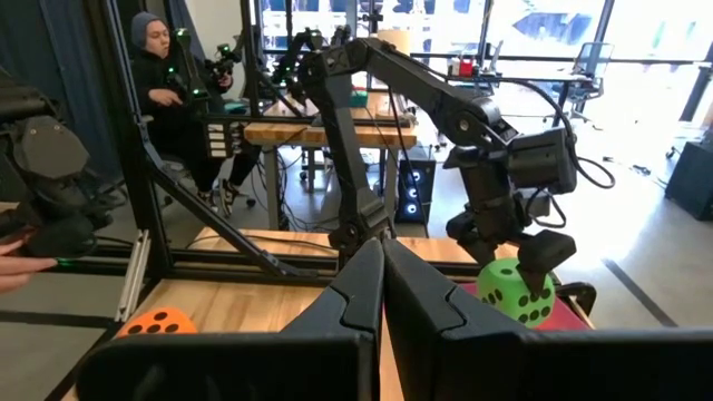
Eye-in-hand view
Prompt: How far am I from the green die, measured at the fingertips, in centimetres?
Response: Close to 41.5 centimeters.

